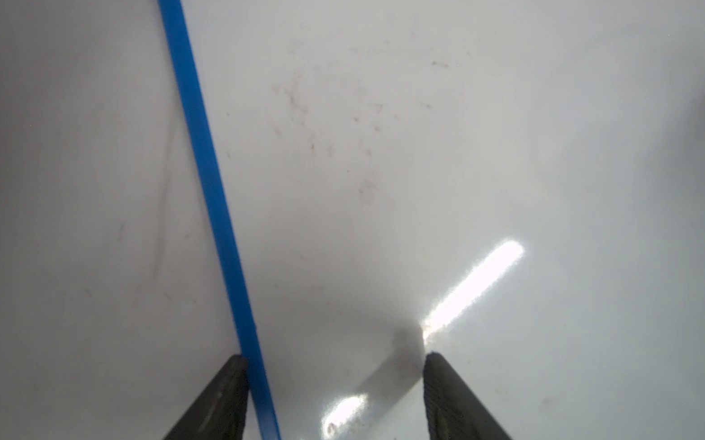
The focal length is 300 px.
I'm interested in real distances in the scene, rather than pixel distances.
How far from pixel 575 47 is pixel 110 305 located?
15.8 cm

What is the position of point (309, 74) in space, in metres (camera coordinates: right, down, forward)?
(-0.013, -0.040, 0.085)

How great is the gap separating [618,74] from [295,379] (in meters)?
0.14

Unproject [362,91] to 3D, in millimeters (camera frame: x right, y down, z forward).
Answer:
(3, -36, 88)

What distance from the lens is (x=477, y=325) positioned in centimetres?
10.2

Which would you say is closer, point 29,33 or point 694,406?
point 29,33

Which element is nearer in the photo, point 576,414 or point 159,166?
point 159,166

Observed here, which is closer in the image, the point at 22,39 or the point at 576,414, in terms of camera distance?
the point at 22,39

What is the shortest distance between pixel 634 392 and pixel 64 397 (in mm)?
184

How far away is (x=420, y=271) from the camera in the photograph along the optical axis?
97mm

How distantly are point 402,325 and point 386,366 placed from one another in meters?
0.01

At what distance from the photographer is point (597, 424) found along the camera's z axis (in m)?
0.11

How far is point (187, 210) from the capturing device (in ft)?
0.28

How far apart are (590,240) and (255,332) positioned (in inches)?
4.36

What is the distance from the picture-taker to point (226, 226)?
0.289ft

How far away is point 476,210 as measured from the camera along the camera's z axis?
0.10 metres

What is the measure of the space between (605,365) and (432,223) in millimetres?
78

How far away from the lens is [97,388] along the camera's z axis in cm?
8.9

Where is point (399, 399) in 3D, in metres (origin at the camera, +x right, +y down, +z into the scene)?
(0.015, 0.055, 0.104)

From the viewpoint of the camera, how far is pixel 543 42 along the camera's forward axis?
0.303 feet

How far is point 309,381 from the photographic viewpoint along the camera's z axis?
0.323ft
